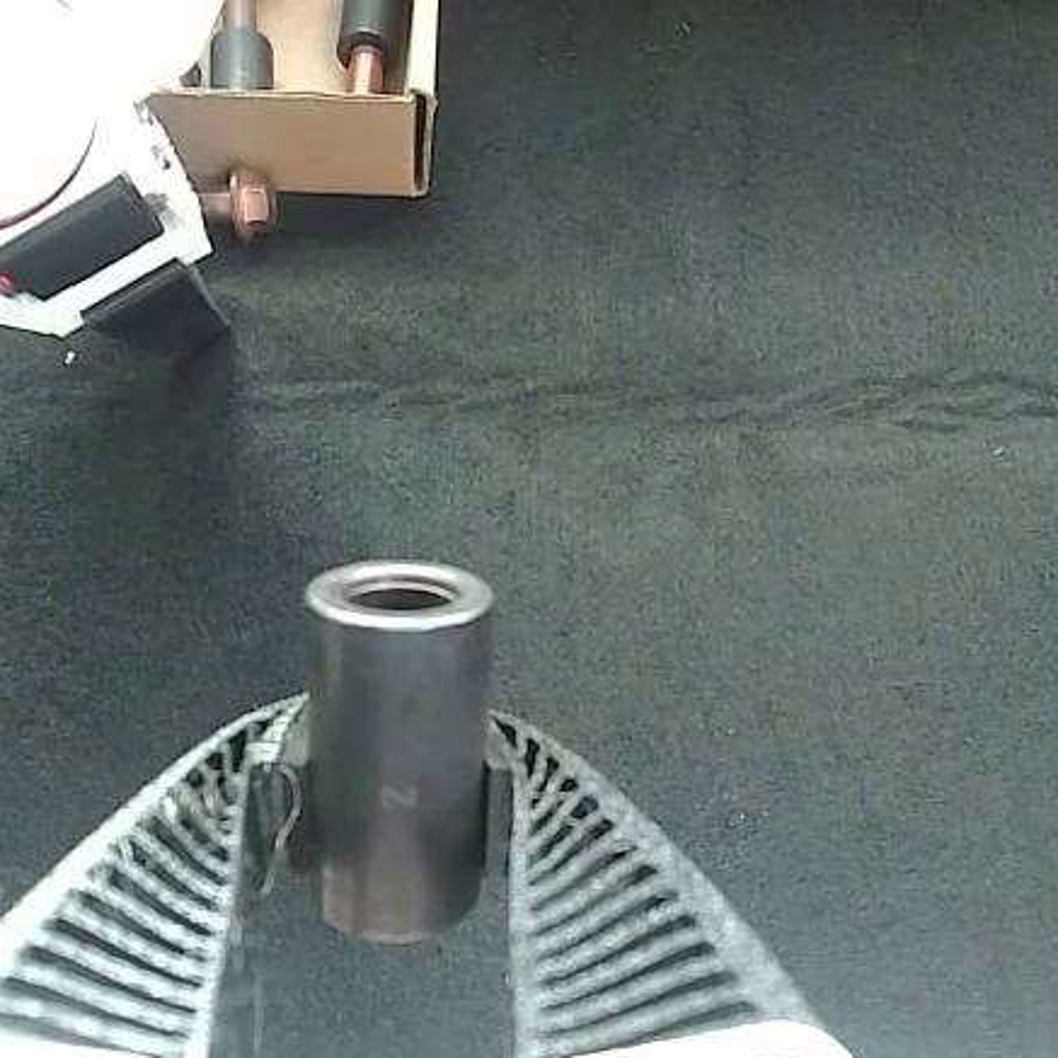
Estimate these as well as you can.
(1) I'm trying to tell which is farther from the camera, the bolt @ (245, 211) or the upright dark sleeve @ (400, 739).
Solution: The bolt.
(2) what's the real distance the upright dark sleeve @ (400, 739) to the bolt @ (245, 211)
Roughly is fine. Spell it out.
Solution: Nine inches.
